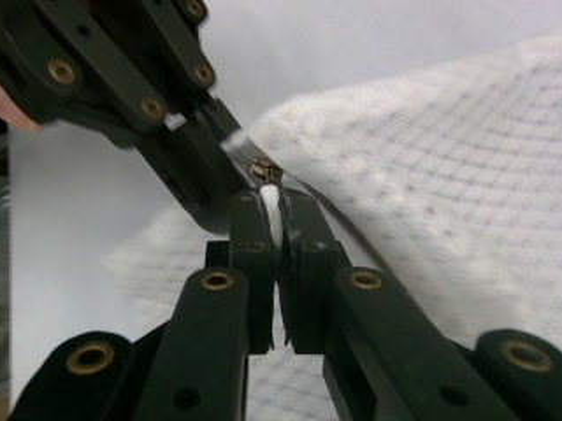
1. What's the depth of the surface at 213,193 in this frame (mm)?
112 millimetres
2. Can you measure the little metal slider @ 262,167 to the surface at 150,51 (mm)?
53 millimetres
